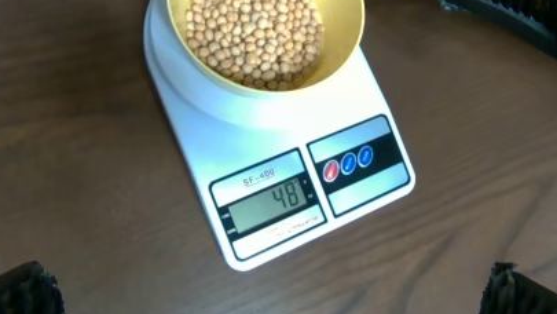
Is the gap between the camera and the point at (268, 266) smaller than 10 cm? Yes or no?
No
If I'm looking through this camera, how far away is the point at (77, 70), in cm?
Close to 30.6 cm.
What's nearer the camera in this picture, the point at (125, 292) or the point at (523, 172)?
That would be the point at (125, 292).
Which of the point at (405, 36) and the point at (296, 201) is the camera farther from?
The point at (405, 36) is more distant.
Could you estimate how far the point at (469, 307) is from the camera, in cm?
Maybe 33.9 cm.
